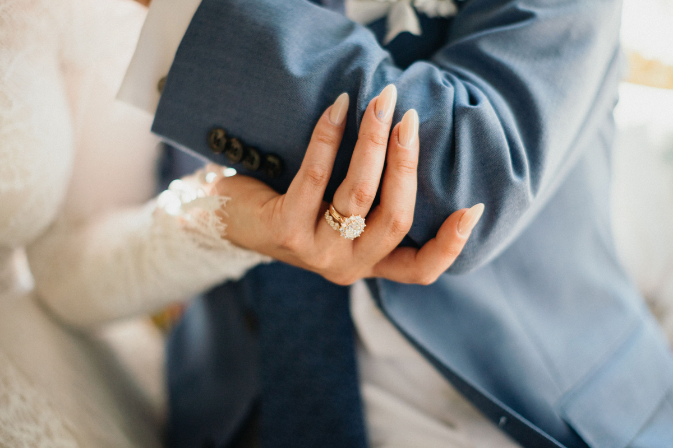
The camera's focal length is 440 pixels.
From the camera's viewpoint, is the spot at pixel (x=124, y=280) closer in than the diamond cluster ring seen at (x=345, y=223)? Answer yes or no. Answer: no
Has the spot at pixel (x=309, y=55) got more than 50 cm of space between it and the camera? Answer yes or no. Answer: no
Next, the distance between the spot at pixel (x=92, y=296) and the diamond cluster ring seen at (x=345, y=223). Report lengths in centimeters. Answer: 24.7 cm or so.
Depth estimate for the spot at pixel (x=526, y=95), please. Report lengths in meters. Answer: I'd say 0.251 m.
